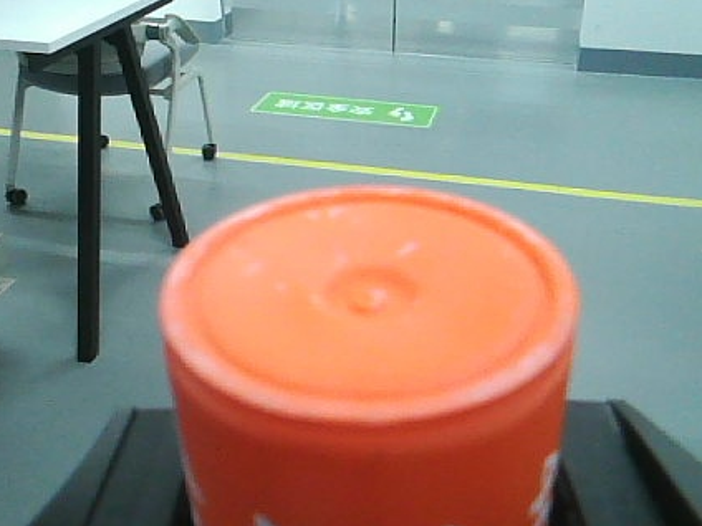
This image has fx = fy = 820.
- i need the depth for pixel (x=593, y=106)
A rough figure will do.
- 3.5 m
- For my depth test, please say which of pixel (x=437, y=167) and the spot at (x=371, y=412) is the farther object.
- Pixel (x=437, y=167)
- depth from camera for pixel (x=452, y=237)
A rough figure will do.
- 0.1 m
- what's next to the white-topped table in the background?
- a chair on casters is next to the table.
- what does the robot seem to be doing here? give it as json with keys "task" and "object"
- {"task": "grasping or holding an object", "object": "orange cylinder"}
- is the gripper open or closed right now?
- partly open, around an object
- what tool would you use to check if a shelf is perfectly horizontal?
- a spirit level
